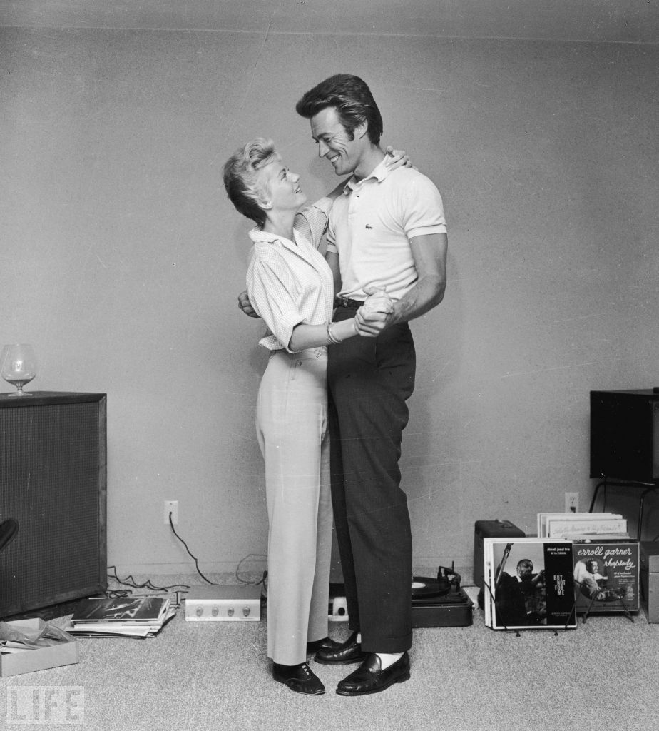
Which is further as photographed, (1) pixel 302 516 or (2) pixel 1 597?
(2) pixel 1 597

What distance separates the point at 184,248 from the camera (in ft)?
10.7

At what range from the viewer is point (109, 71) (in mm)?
3219

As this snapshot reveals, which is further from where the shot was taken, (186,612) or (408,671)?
(186,612)

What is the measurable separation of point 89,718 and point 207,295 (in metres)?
1.79

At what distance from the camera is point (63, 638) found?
2412 mm

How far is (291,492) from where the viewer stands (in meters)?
2.18

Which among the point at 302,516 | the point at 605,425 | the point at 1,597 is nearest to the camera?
the point at 302,516

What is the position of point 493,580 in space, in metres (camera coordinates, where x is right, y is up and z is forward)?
(0.59, -0.77, 2.67)

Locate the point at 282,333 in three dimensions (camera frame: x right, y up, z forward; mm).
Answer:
(-129, 90, 2066)

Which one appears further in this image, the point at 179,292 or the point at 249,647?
the point at 179,292

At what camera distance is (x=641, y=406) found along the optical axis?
9.74 ft

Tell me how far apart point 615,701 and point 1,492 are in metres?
2.08

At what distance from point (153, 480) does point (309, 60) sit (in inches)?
76.6

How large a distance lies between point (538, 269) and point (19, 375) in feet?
7.27

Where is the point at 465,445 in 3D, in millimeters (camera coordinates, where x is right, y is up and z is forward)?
(605, -354, 3328)

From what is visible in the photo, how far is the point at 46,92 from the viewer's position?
10.5 ft

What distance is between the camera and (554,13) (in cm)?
306

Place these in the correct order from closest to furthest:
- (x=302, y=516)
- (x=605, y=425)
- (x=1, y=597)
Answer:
(x=302, y=516)
(x=1, y=597)
(x=605, y=425)

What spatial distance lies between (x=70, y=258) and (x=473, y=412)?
189 centimetres

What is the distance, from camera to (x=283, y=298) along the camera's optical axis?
2.08 meters

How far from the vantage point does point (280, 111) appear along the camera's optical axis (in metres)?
3.25

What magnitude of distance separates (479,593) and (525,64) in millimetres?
2262
